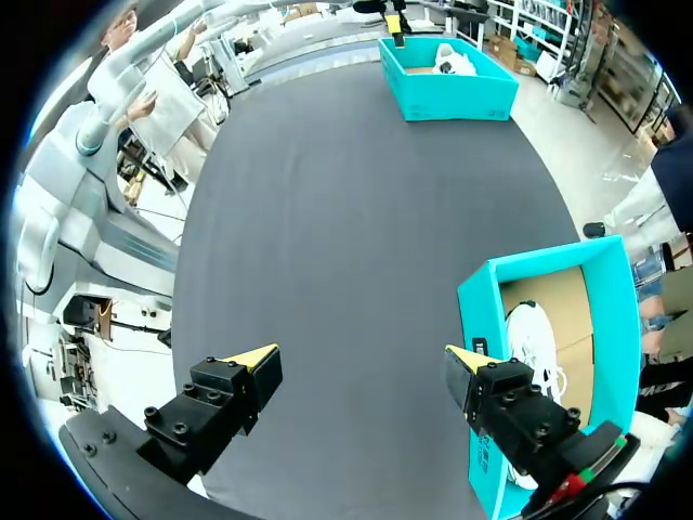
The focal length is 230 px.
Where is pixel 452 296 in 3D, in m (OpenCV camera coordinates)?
(0.142, 0.048, 0.345)

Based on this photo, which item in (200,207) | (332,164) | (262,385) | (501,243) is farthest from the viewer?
(200,207)

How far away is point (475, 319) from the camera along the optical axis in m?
0.268

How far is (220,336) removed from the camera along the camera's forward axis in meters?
0.386

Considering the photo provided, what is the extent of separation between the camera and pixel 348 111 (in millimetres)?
524

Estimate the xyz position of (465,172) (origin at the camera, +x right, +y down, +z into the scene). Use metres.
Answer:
(0.209, -0.193, 0.408)

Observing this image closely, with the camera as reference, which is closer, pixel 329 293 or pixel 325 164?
pixel 329 293

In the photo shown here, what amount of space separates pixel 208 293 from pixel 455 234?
20.55 inches

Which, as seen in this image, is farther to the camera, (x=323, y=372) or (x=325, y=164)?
(x=325, y=164)

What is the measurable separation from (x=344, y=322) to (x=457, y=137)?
1.556 ft

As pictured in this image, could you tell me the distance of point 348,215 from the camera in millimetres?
417

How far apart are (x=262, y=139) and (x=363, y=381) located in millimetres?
671

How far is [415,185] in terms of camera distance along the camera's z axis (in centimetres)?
41.4

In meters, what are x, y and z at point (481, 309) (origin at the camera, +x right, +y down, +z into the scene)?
(0.144, 0.052, 0.249)

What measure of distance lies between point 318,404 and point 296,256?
0.268 m

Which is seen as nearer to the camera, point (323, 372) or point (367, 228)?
point (323, 372)

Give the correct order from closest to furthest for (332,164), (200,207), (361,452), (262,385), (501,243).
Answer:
(262,385), (361,452), (501,243), (332,164), (200,207)

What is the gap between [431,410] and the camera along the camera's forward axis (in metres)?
0.295

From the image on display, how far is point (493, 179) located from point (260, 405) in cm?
50.8

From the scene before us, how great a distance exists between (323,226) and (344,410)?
32.6 centimetres

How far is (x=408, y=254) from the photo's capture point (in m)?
0.377

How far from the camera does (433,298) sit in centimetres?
34.8

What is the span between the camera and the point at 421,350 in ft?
1.076
